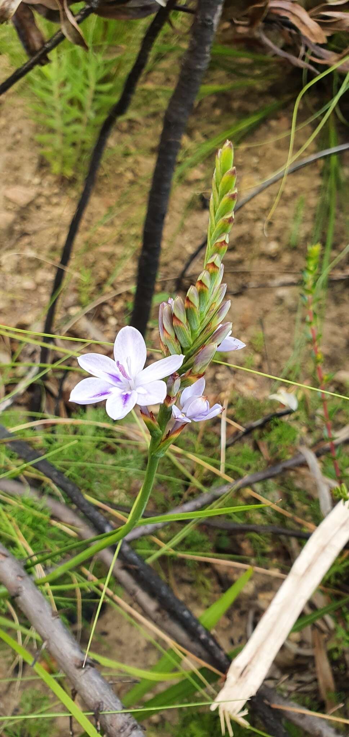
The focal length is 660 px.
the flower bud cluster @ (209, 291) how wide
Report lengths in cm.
1.5 centimetres.
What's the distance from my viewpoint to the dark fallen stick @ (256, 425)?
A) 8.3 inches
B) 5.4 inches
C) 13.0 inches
C
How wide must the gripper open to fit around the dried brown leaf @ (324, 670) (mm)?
7 millimetres.
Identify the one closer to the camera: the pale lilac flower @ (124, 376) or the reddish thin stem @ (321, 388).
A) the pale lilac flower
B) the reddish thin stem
A
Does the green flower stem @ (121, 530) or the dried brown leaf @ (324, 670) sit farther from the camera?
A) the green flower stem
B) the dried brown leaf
B
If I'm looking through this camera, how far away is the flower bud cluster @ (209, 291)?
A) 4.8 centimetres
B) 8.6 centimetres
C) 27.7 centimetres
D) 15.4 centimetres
D
